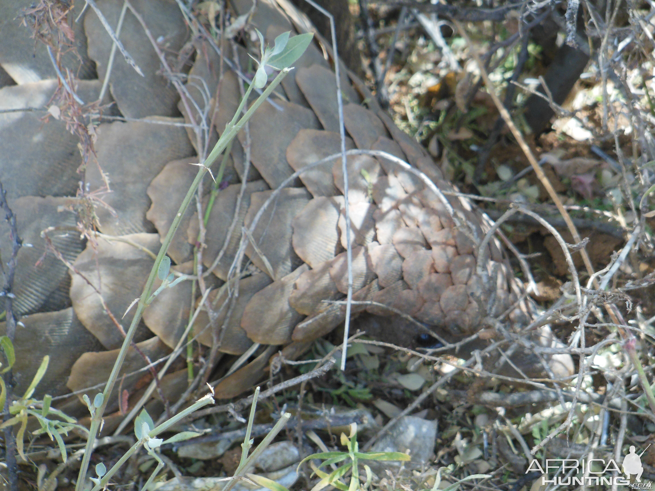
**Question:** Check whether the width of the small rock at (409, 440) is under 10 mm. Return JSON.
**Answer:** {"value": false}

